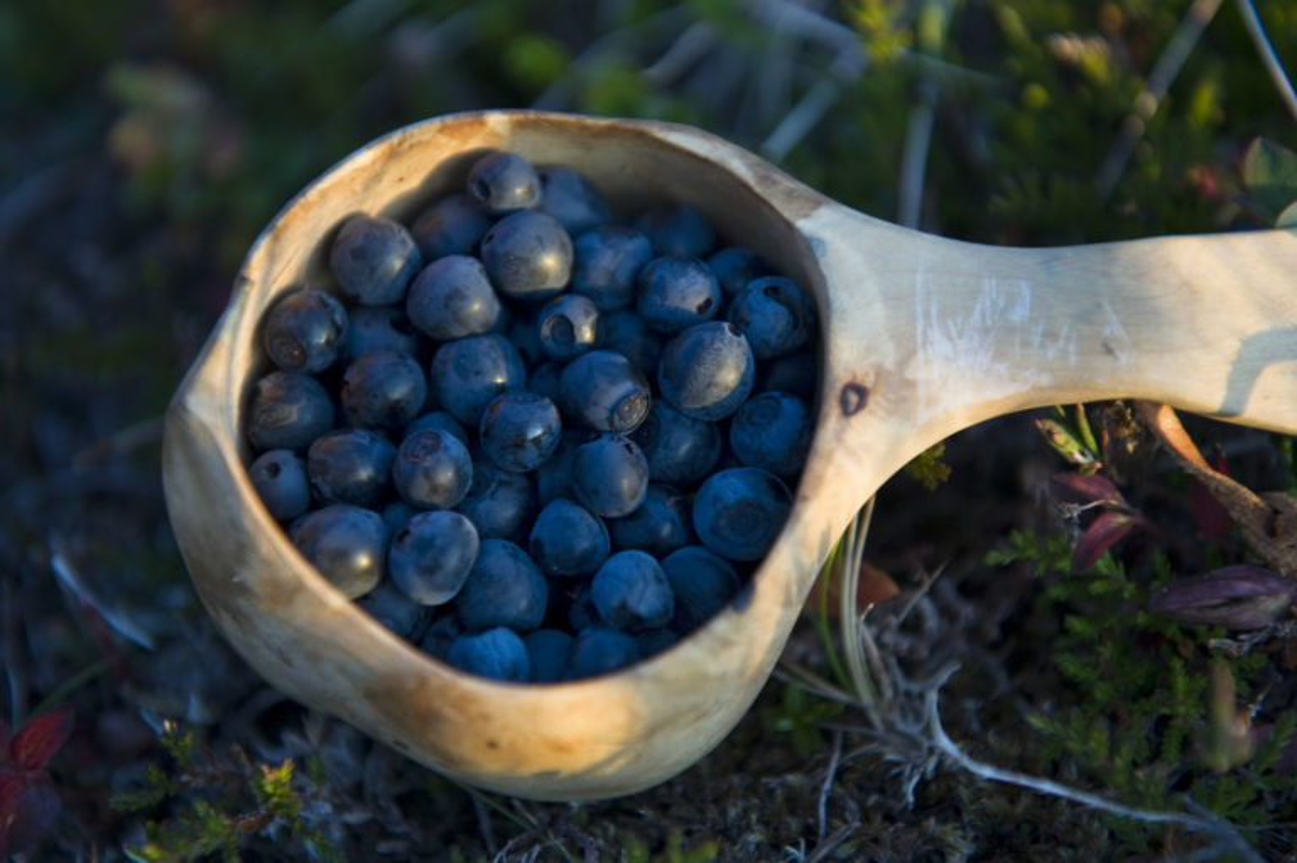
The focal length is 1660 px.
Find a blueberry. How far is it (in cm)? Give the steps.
Pixel: (740, 512)
Endpoints: (701, 539), (782, 482)
Size in the image = √((782 - 701)² + (539 - 482)²) = 99 px
Actual size ≈ 1.0 cm
Distance = focal length × actual size / size in the image = 1660 × 1.0 / 99 = 16.8 cm
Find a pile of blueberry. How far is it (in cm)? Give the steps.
Pixel: (534, 421)
Endpoints: (245, 431), (808, 411)
Size in the image = √((808 - 245)² + (431 - 411)²) = 563 px
Actual size ≈ 6.1 cm
Distance = focal length × actual size / size in the image = 1660 × 6.1 / 563 = 18.0 cm
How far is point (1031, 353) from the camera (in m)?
0.178
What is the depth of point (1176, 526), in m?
0.204
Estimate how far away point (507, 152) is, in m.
0.190
